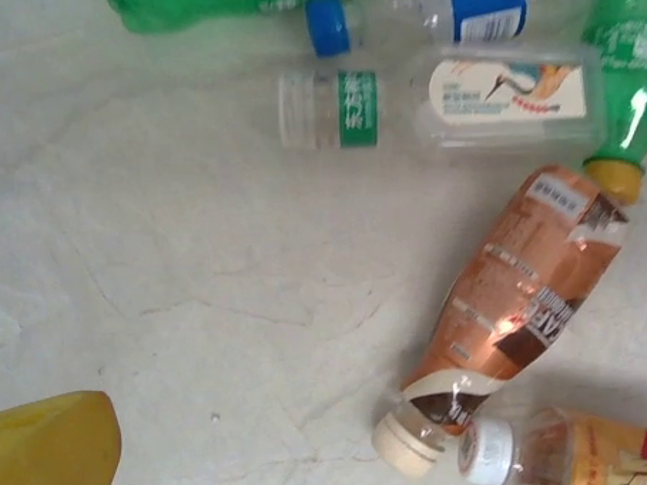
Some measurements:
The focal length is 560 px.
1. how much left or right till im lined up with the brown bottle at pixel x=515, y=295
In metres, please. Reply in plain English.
The horizontal offset in the image from the tool tip to the brown bottle at pixel x=515, y=295 is 0.056 m to the right.
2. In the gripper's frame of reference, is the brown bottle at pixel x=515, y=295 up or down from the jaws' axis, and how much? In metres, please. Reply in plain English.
In the tool frame, the vertical correction needed to align with the brown bottle at pixel x=515, y=295 is 0.075 m down.
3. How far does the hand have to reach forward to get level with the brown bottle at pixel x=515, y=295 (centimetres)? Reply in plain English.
The approach-axis offset between the TCP and the brown bottle at pixel x=515, y=295 is 14.5 cm.
